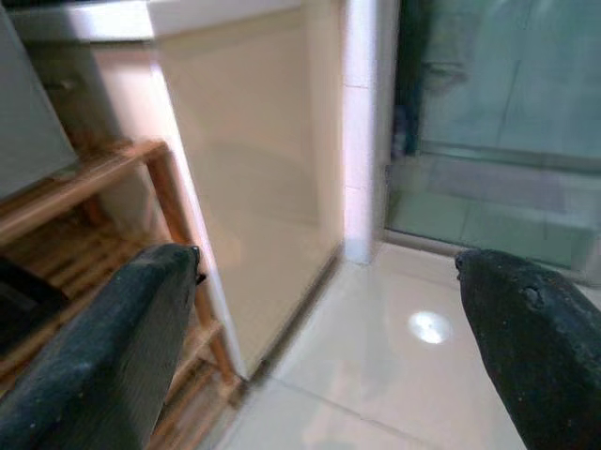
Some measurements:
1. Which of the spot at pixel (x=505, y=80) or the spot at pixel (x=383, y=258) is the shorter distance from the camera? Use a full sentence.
Comparing how far the spot at pixel (x=505, y=80) and the spot at pixel (x=383, y=258) are from the camera, the nearer is the spot at pixel (x=505, y=80).
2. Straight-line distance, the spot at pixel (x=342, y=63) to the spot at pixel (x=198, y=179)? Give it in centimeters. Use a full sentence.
The vector from the spot at pixel (x=342, y=63) to the spot at pixel (x=198, y=179) has a length of 49.3 cm.
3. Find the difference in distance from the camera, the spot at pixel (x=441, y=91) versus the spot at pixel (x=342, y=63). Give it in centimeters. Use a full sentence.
With the spot at pixel (x=342, y=63) set to zero depth, the spot at pixel (x=441, y=91) sits at 15.7 cm.
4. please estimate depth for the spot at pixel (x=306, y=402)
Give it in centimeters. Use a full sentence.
As far as I can tell, the spot at pixel (x=306, y=402) is 83.9 cm from the camera.
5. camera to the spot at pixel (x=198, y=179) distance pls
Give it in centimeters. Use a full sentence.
Seen from the camera, the spot at pixel (x=198, y=179) lies at a depth of 54.0 cm.
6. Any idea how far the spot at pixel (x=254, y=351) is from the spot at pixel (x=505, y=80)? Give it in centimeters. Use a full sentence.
From the spot at pixel (x=254, y=351) to the spot at pixel (x=505, y=80) it is 88.9 cm.
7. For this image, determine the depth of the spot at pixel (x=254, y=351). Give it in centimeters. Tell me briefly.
The spot at pixel (x=254, y=351) sits 84.4 cm from the camera.
